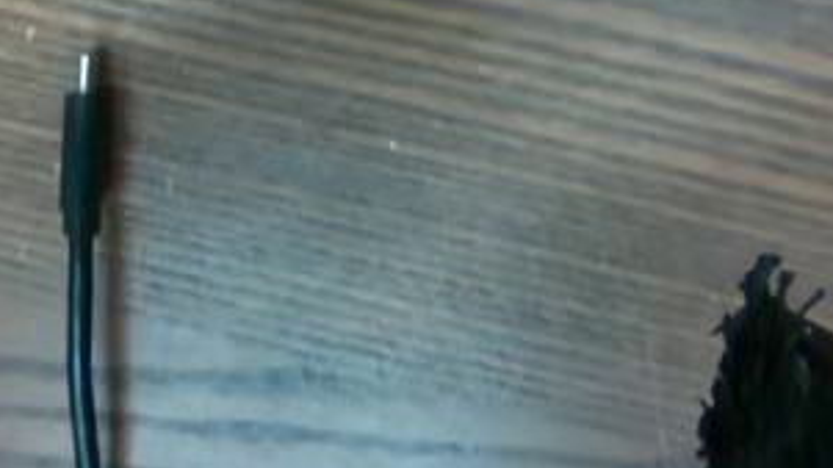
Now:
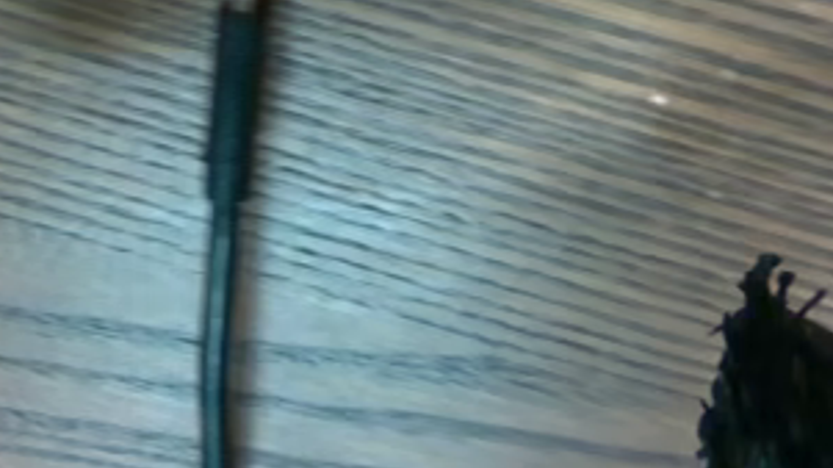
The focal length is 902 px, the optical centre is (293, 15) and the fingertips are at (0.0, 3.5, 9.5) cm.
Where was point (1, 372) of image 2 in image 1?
out of view
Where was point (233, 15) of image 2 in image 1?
[77, 97]
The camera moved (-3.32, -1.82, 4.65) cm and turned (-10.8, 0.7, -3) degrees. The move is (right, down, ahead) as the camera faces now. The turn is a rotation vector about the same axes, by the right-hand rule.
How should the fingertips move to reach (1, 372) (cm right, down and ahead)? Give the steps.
In image 1: out of view, so can't triangulate
Estimated depth ≈ 15.1 cm
Right of the camera = (x - centre x) × depth / focal length = (1 - 293) × 15.1 / 902 = -4.9 cm
Down from the camera = (y - centre y) × depth / focal length = (372 - 15) × 15.1 / 902 = 6.0 cm
From the fingertips = (right, down, depth) - fingertips = (-4.9, 6.0, 15.1) - (0.0, 3.5, 9.5) = (-4.9, 2.5, 5.6) cm
Between the fingers? no
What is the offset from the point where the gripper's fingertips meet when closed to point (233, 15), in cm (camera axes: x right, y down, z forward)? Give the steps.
In image 1: (77, 97)
Lens distortion: small
With the camera's turn undone = (77, 97) rotated by (10.8, -0.7, 3) degrees = (65, -85)
Shift in x = 65 - 233 = -168 px
Pixels from centre = 65 - 293 = -228 px
Depth = (focal length × move right - pixels from centre × move ahead) / shift = (902 × (-3.32) - (-228) × 4.65) / (-168) = (-2994.64 - (-1060.2)) / (-168) = -1934.44 / (-168) = 11.5 cm
Right of the camera = (x - centre x) × depth / focal length = (233 - 293) × 11.5 / 902 = -0.8 cm
Down from the camera = (y - centre y) × depth / focal length = (15 - 15) × 11.5 / 902 = 0.0 cm
From the fingertips = (right, down, depth) - fingertips = (-0.8, 0.0, 11.5) - (0.0, 3.5, 9.5) = (-0.8, -3.5, 2.0) cm
Between the fingers? no
